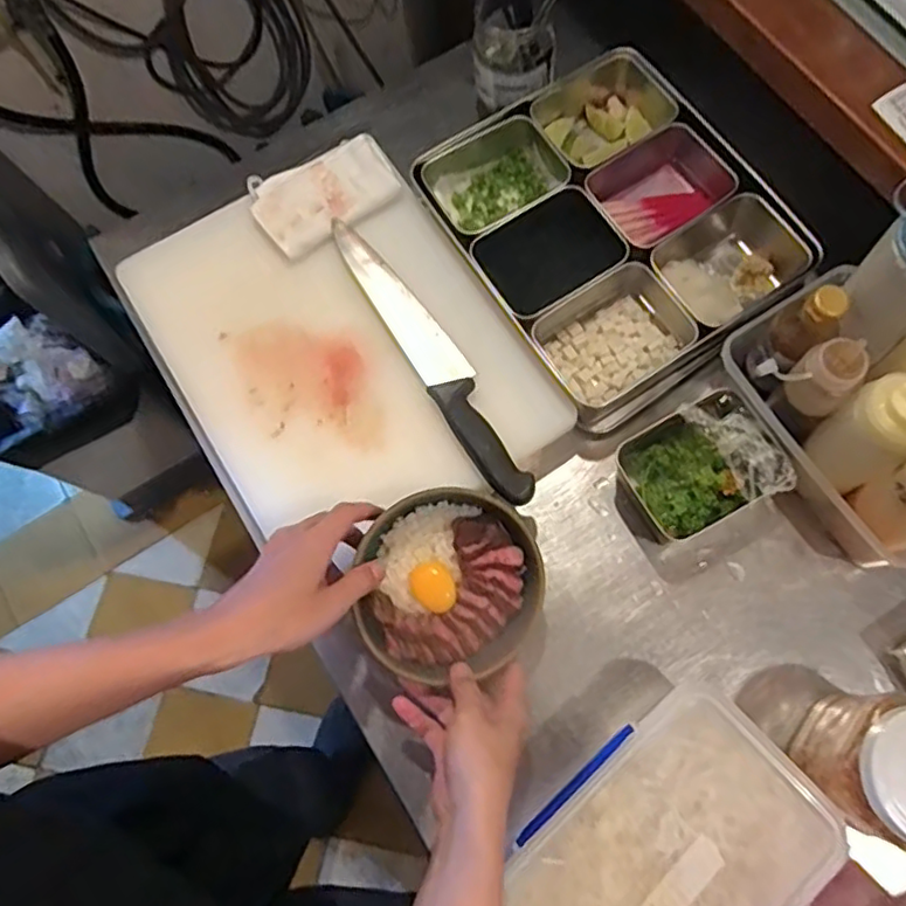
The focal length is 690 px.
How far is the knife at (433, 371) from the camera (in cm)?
64.7
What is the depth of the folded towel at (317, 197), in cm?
69.9
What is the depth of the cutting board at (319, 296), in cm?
66.7
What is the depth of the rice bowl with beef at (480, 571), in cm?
57.8
